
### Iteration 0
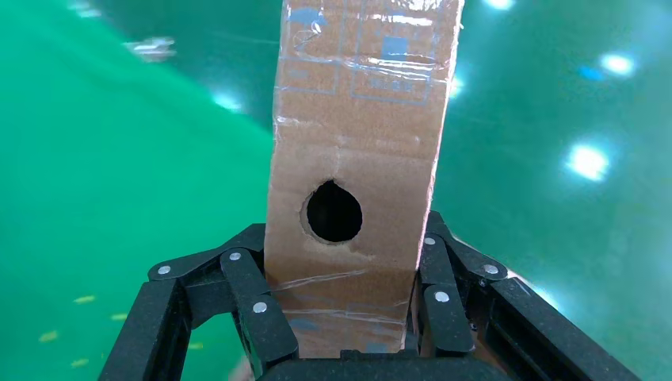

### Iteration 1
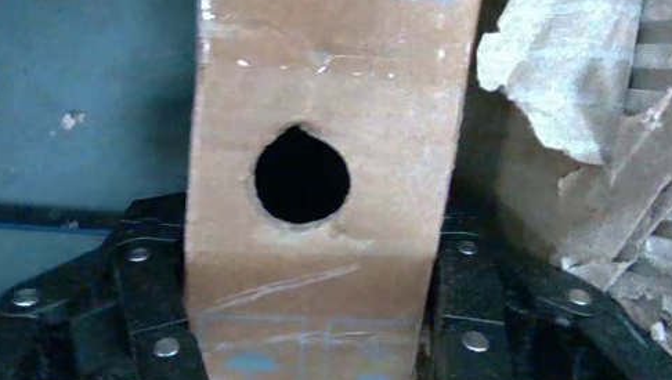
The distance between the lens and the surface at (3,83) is 22.5 cm.
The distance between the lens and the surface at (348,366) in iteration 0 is 6.5 cm.
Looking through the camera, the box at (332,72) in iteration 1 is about 10.3 cm away.
